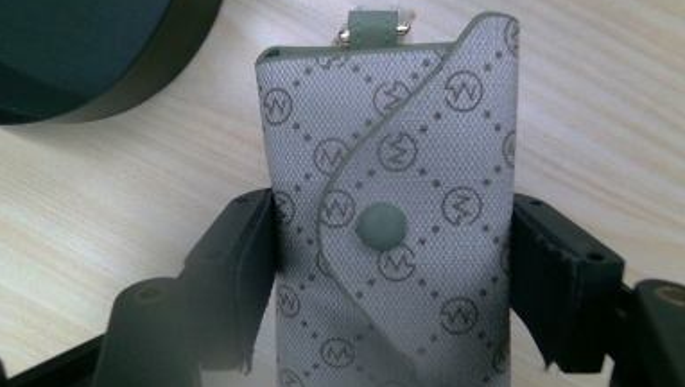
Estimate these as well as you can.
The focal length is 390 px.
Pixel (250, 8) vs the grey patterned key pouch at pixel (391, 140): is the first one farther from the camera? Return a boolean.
True
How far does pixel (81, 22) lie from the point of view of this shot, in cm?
15.1 cm
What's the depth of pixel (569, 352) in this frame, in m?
0.070 m
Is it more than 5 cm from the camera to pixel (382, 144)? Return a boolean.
True
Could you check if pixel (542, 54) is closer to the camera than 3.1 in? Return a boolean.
False
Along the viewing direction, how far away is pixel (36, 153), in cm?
16.4 cm
